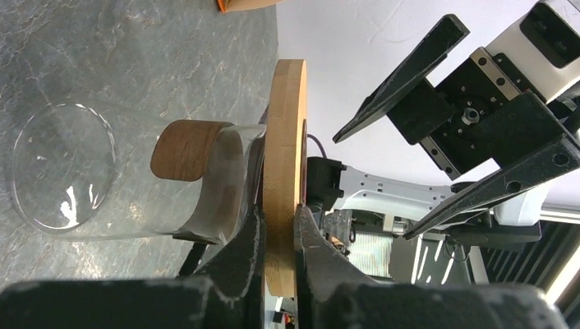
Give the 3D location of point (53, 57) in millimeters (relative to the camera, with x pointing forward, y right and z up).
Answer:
(203, -138, 63)

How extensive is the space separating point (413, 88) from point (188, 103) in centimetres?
22.3

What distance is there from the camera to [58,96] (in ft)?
0.686

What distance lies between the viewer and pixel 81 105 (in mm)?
227

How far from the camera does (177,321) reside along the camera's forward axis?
3.5cm

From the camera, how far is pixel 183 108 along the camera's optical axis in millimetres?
362

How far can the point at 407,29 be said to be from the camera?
28.12 inches

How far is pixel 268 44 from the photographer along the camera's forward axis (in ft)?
2.160

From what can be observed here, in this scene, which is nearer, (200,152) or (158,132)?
(200,152)

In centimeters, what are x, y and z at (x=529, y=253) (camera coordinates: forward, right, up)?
(360.6, 243.9, -90.9)

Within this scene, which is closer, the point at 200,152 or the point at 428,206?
the point at 200,152

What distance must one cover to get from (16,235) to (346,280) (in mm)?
198

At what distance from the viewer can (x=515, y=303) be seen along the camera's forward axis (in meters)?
0.032

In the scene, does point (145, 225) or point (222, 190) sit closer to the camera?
point (222, 190)

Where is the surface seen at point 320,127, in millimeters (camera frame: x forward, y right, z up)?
(903, 78, 95)

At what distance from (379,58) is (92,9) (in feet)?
2.089

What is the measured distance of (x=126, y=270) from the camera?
0.291 metres

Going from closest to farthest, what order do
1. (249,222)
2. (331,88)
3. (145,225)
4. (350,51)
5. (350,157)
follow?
(249,222)
(145,225)
(350,51)
(331,88)
(350,157)

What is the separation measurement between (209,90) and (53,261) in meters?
0.256

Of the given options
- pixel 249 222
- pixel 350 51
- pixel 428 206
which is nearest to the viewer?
pixel 249 222

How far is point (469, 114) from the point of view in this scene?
0.294 m

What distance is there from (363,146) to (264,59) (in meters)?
0.382

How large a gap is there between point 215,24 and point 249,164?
299 mm
